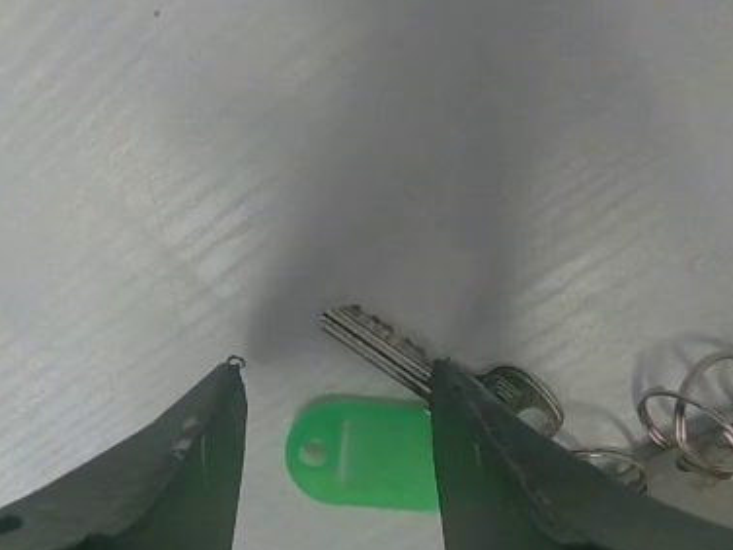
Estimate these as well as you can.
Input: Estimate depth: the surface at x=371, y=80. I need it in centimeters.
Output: About 13.5 centimeters from the camera.
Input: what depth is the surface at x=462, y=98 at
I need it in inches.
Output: Estimated at 5.3 inches.
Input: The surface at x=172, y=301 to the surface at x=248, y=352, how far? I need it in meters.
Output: 0.018 meters
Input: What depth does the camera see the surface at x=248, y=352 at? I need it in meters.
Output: The camera is 0.154 meters from the surface at x=248, y=352.
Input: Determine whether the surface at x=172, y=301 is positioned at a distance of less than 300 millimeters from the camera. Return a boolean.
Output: true
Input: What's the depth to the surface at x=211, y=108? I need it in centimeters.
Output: Around 13.7 centimeters.
